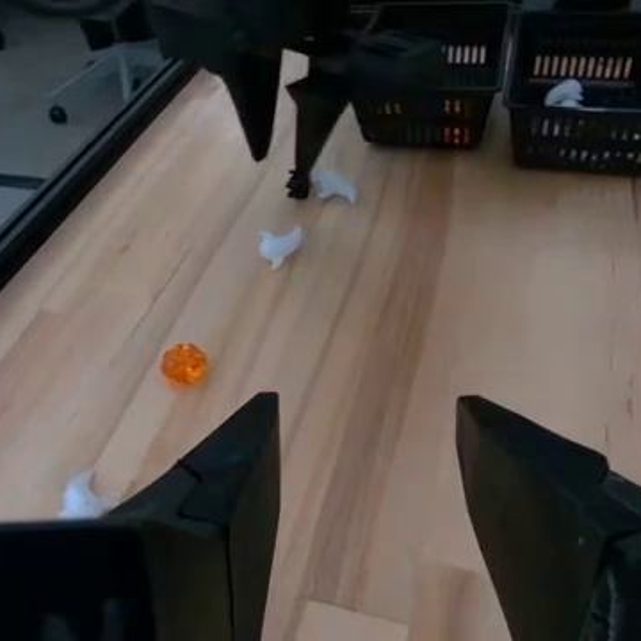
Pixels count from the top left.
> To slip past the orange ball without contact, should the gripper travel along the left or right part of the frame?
Right
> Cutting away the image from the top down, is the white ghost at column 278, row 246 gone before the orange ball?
Yes
